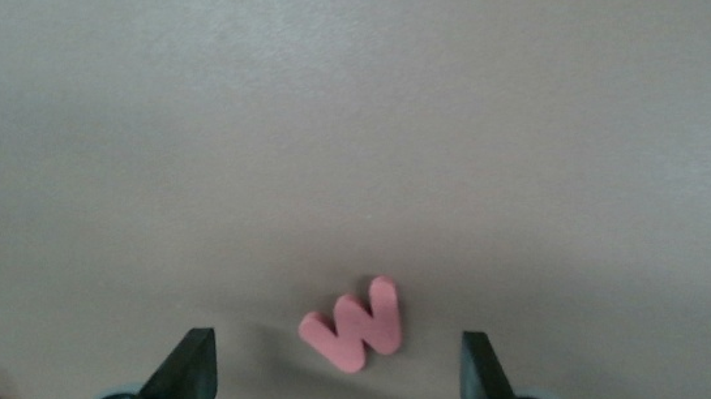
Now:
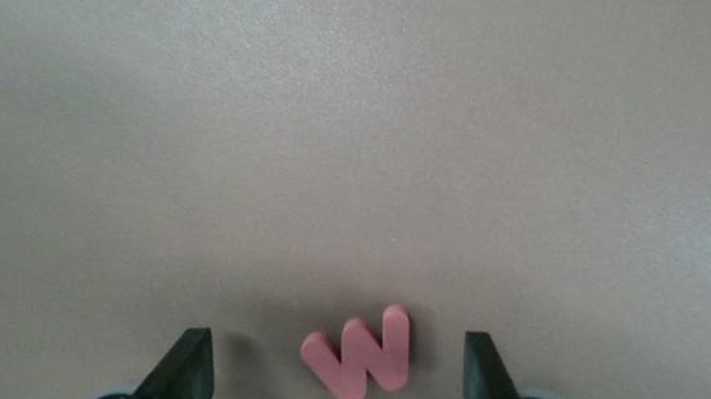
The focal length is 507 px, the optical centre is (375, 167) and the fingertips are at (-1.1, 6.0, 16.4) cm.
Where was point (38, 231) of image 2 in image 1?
[43, 261]
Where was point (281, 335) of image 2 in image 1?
[280, 317]
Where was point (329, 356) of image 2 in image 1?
[326, 332]
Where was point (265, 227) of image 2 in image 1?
[250, 224]
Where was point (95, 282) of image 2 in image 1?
[104, 298]
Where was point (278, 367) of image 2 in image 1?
[280, 345]
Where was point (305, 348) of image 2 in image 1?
[303, 328]
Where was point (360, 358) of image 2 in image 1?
[354, 330]
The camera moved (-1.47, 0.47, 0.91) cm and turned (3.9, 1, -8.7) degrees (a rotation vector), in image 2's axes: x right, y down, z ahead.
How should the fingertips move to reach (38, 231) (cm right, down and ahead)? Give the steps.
In image 1: (43, 261)
Lens distortion: small
Without the rotation = (43, 261) rotated by (-3.9, -1, 8.7) degrees = (13, 245)
Shift in x = 13 − 38 = -25 px
Pixels from centre = 13 − 375 = -362 px
Depth = (focal length × move right − pixels from centre × move ahead) ÷ shift = (507 × (-1.47) − (-362) × 0.91) ÷ (-25) = (-745.29 − (-329.42)) ÷ (-25) = -415.87 ÷ (-25) = 16.6 cm
Right of the camera ≈ -11.2 cm
Down from the camera ≈ 2.1 cm
From the fingertips = (right, down, depth) − fingertips = (-11.2, 2.1, 16.6) − (-1.1, 6.0, 16.4) = (-10.1, -3.9, 0.2) cm
Between the fingers? no
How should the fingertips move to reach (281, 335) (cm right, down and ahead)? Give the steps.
In image 1: (280, 317)
Lens distortion: small
Without the rotation = (280, 317) rotated by (-3.9, -1, 8.7) degrees = (244, 339)
Shift in x = 244 − 281 = -37 px
Pixels from centre = 244 − 375 = -131 px
Depth = (focal length × move right − pixels from centre × move ahead) ÷ shift = (507 × (-1.47) − (-131) × 0.91) ÷ (-37) = (-745.29 − (-119.21)) ÷ (-37) = -626.08 ÷ (-37) = 16.9 cm
Right of the camera = (x − centre x) × depth ÷ focal length = (281 − 375) × 16.9 ÷ 507 = -3.1 cm
Down from the camera = (y − centre y) × depth ÷ focal length = (335 − 167) × 16.9 ÷ 507 = 5.6 cm
From the fingertips = (right, down, depth) − fingertips = (-3.1, 5.6, 16.9) − (-1.1, 6.0, 16.4) = (-2.0, -0.4, 0.5) cm
Between the fingers? maybe
